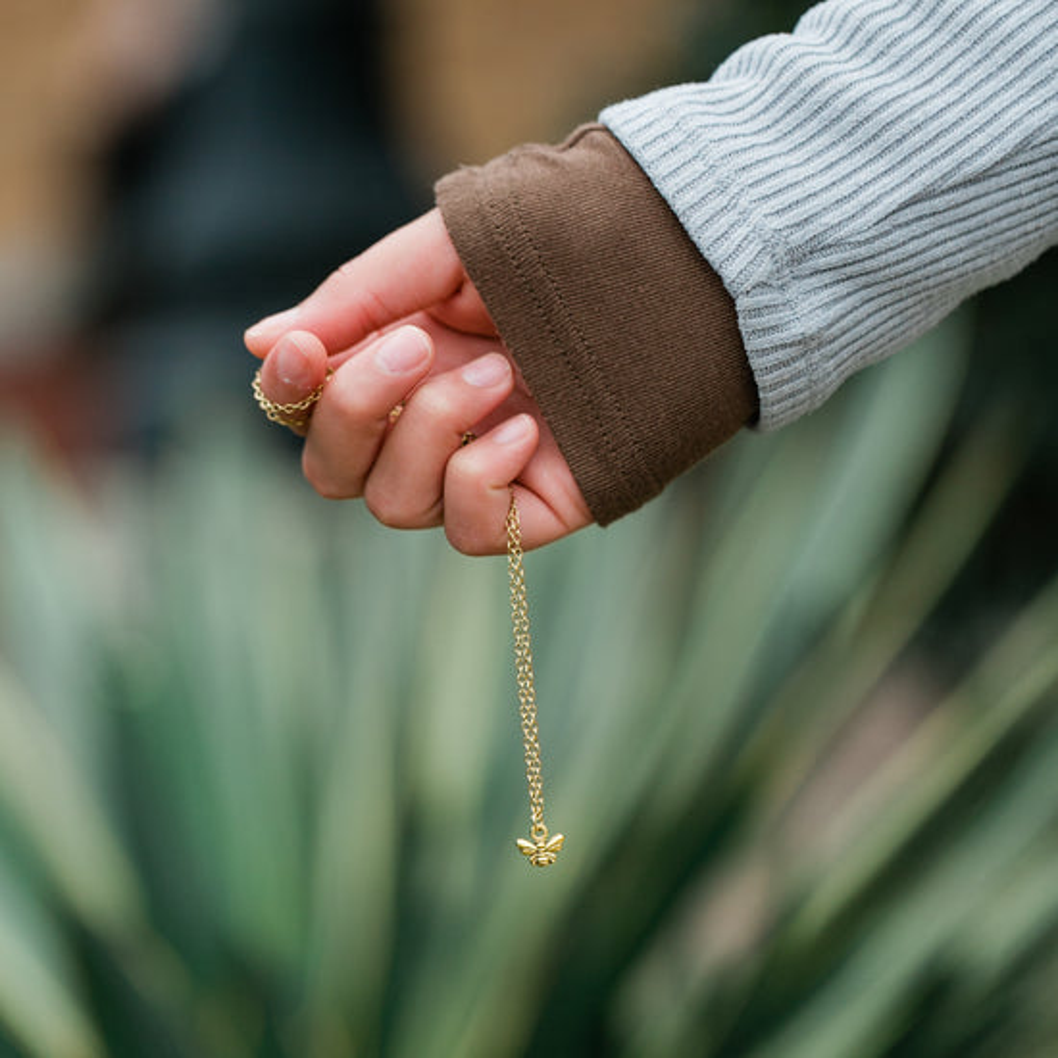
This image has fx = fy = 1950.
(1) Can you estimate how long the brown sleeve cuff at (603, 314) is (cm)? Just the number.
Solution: 8.1
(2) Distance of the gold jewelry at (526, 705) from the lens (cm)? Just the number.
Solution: 47.1
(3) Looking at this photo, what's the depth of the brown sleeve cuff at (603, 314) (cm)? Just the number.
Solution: 44.1
